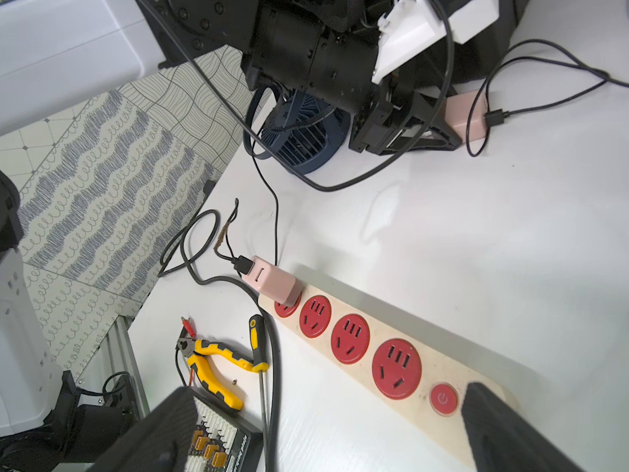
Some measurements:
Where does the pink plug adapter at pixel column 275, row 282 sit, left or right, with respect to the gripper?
left
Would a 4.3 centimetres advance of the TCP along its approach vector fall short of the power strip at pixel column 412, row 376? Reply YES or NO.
YES
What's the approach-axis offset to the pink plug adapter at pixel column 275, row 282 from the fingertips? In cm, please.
about 16.0 centimetres
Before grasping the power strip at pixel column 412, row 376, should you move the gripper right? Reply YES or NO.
YES
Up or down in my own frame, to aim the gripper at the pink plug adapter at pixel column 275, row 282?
down
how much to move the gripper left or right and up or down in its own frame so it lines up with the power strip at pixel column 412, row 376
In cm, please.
5.7 centimetres to the right and 7.6 centimetres down
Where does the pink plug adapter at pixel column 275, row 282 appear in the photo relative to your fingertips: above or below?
above
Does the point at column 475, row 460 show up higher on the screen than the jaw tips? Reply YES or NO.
NO
